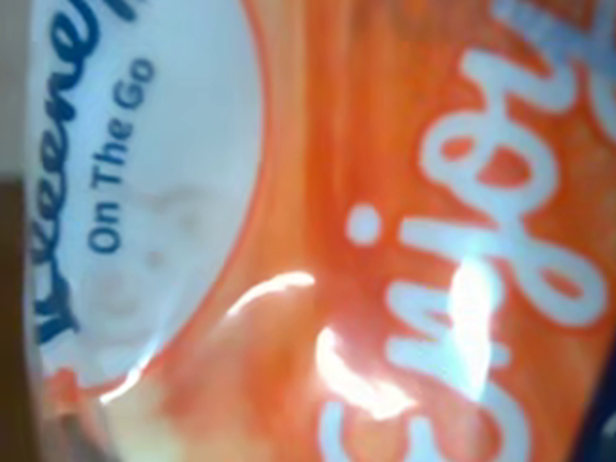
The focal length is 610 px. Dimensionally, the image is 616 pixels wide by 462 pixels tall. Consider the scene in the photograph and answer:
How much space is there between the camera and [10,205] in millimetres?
592

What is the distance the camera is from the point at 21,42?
448 millimetres

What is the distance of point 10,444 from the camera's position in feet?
1.60

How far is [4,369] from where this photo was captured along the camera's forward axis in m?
0.52
